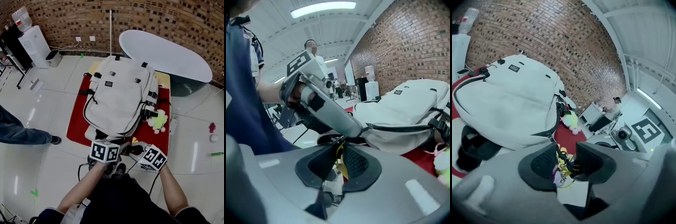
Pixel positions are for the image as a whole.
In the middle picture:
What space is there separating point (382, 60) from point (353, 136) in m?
2.016

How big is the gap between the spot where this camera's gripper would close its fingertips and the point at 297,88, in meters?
0.118

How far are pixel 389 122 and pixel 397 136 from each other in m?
0.054

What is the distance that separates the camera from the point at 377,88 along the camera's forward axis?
1.636 meters

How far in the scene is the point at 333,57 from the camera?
3522mm

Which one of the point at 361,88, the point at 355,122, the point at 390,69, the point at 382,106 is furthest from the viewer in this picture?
the point at 361,88

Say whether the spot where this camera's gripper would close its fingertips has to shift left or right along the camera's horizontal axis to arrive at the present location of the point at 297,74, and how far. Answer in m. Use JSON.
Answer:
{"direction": "left", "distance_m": 0.071}

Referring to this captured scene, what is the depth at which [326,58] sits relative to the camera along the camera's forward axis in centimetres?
348.0

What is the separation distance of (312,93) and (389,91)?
1.940 metres

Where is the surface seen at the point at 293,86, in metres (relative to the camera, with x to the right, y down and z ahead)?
(-0.085, -0.047, 0.107)

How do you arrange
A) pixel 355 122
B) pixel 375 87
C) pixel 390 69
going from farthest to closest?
pixel 375 87 > pixel 390 69 > pixel 355 122

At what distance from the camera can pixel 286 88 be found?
4.14 inches

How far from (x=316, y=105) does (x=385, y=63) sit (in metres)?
1.949

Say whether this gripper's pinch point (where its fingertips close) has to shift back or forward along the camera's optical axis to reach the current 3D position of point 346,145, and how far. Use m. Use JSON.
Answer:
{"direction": "back", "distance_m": 0.029}

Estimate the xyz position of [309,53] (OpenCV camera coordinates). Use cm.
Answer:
(-6.0, -12.0, 10.3)

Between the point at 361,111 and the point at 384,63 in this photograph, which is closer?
the point at 361,111

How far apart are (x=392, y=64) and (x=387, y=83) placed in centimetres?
48.9

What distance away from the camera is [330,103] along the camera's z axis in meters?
0.100

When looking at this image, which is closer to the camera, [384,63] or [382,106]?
[382,106]

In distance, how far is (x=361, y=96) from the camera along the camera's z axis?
230.3 cm

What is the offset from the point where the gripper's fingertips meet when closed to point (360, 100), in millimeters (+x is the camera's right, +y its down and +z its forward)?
(862, -501, 2347)

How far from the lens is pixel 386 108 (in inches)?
8.34

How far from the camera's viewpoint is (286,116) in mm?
120

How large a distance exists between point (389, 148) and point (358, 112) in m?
0.184

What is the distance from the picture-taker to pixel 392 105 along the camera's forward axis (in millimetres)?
206

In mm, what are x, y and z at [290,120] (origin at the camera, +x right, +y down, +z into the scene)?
(-99, 18, 121)

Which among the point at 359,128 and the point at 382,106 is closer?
the point at 359,128
